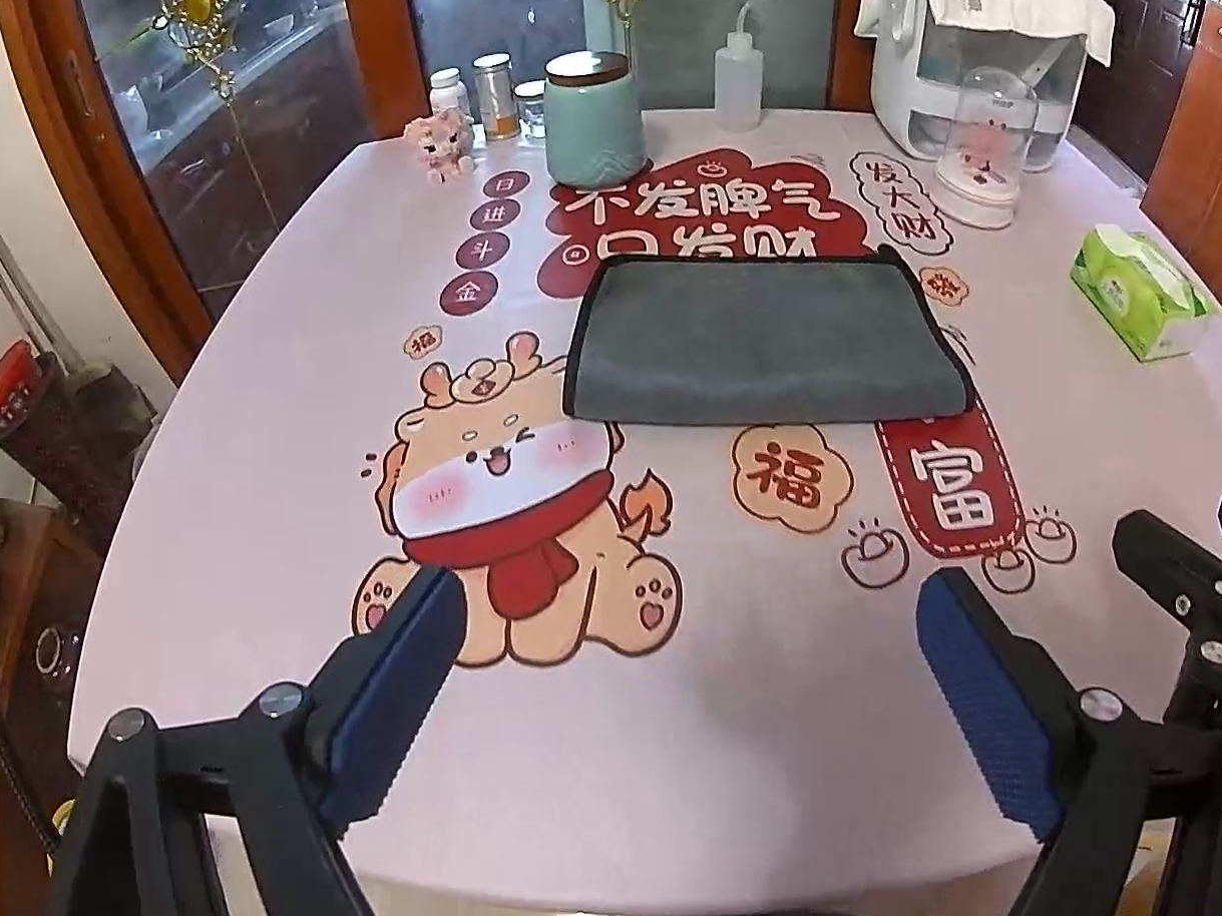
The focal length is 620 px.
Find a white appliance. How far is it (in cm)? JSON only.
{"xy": [978, 50], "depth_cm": 59.2}
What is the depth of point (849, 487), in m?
0.398
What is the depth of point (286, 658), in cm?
31.3
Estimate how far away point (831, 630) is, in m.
0.335
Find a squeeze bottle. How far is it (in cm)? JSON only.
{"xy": [738, 73], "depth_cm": 69.6}
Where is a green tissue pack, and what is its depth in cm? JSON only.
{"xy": [1140, 295], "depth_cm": 45.4}
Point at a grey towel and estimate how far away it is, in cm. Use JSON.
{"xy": [757, 344], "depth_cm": 46.8}
